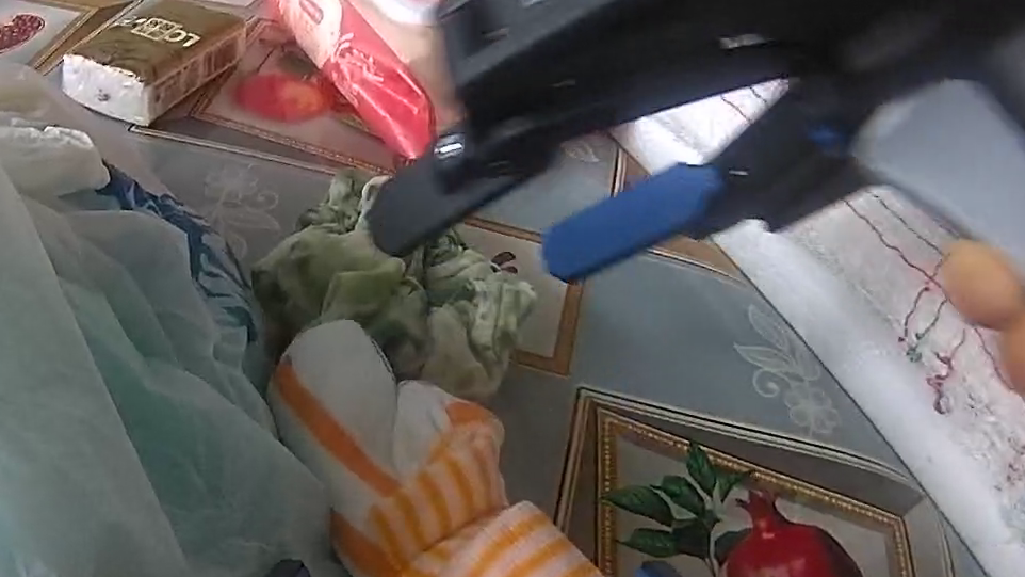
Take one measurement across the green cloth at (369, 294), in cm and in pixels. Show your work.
Actual size: about 7.6 cm
Opposite edges: (289, 237), (498, 386)
Size in the image = sqrt((498 - 289)^2 + (386 - 237)^2) = 257 px
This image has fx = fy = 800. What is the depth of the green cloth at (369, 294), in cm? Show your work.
Depth = focal length * actual size / size in the image = 800 * 7.6 / 257 = 23.7 cm
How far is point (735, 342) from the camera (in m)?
0.282
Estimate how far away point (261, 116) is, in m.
0.336
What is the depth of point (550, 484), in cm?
23.4
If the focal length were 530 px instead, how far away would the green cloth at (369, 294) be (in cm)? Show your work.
Depth = focal length * actual size / size in the image = 530 * 7.6 / 257 = 15.7 cm
